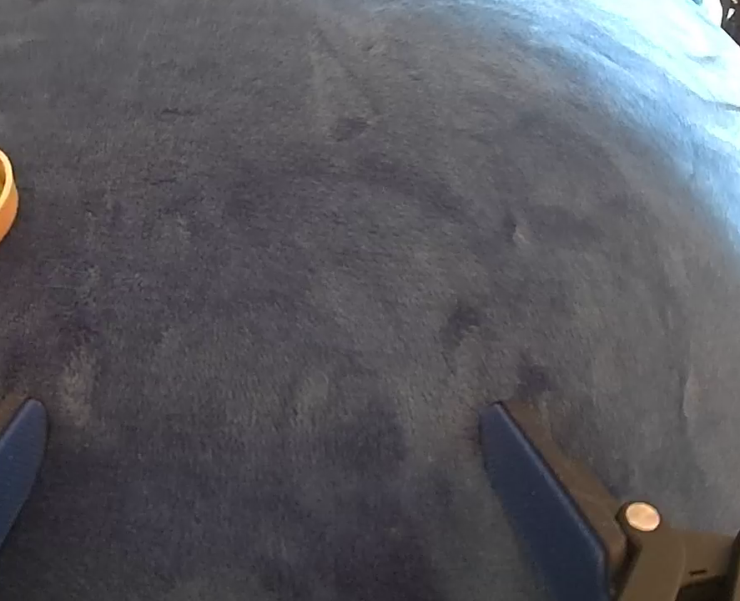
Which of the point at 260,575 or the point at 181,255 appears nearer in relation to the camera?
the point at 260,575

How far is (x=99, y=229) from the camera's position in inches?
5.29

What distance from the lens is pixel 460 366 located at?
0.14m

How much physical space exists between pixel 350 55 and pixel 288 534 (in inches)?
7.18

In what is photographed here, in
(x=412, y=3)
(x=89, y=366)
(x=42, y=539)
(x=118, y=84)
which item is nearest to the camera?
(x=42, y=539)

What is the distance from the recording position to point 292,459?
0.12m

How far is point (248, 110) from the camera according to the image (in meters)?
0.17

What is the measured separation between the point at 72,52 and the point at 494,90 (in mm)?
183

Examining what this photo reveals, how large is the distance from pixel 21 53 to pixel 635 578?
0.27 meters

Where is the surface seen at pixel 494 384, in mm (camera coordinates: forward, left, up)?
(137, -34, -23)

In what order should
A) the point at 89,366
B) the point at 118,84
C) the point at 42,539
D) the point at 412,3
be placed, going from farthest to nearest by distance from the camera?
1. the point at 412,3
2. the point at 118,84
3. the point at 89,366
4. the point at 42,539

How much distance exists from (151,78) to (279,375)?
0.13m

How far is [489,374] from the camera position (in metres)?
0.14

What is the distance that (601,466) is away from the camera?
0.422 ft

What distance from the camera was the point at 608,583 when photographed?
0.07 m

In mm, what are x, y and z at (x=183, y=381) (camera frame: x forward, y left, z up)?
(119, 45, -20)

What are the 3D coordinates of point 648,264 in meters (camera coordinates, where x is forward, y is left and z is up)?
(0.173, -0.106, 0.012)

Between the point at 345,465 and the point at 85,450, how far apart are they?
0.06 meters

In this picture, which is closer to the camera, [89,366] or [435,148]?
[89,366]

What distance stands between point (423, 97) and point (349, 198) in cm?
6.5

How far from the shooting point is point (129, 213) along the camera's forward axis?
14.0 cm

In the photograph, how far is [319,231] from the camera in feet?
0.50

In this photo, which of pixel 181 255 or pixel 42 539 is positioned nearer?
pixel 42 539
